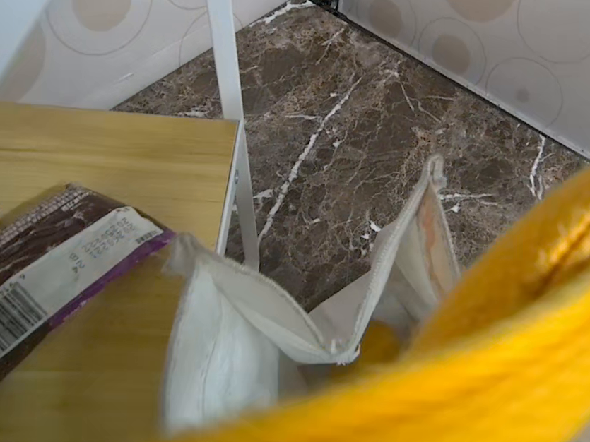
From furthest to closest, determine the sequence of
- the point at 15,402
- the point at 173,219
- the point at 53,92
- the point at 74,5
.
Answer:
the point at 53,92, the point at 74,5, the point at 173,219, the point at 15,402

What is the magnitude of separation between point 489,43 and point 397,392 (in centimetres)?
60.5

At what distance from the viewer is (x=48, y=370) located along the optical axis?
21.4cm

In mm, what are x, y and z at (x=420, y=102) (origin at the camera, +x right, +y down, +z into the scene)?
(151, -133, 537)

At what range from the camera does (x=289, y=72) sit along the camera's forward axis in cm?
55.7

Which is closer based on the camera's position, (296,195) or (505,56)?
(296,195)

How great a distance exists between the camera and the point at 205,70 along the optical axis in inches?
21.80

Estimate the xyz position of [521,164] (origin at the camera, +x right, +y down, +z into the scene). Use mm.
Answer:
(253, -58, 491)

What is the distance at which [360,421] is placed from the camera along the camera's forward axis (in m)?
0.068

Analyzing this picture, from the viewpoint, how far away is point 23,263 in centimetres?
21.2

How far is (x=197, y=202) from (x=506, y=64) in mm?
489

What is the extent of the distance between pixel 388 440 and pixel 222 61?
8.71 inches

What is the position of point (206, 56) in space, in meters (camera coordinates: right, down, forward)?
(-0.101, -0.183, 0.566)

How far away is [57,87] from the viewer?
479mm

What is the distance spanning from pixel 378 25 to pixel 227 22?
1.648 feet

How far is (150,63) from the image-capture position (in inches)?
21.22

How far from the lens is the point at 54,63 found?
1.523 feet

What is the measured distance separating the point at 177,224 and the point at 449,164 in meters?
0.332

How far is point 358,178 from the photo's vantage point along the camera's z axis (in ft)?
1.558

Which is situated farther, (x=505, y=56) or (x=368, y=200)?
(x=505, y=56)

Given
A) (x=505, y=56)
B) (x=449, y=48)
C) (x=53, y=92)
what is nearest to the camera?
(x=53, y=92)

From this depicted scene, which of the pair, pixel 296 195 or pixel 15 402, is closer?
pixel 15 402

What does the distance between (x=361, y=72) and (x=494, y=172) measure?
19.8cm
